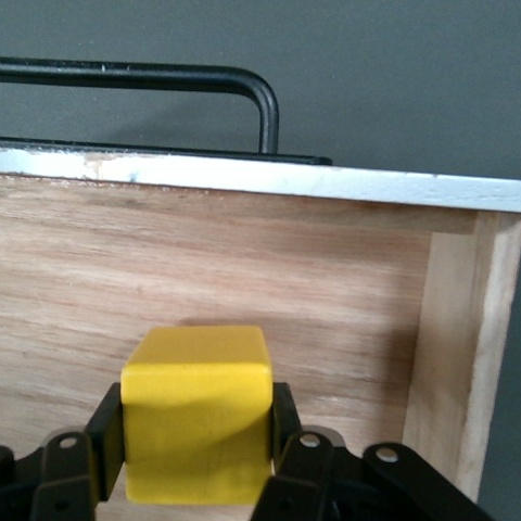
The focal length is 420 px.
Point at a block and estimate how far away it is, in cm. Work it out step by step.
Pixel: (194, 413)
Edges: (123, 415), (269, 415)
Size in the image = 269 - 123 = 146 px
Actual size ≈ 4.8 cm
Depth = focal length * actual size / size in the image = 420 * 4.8 / 146 = 13.8 cm
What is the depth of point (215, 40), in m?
0.272
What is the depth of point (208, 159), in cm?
11.8
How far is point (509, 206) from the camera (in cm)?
11.6
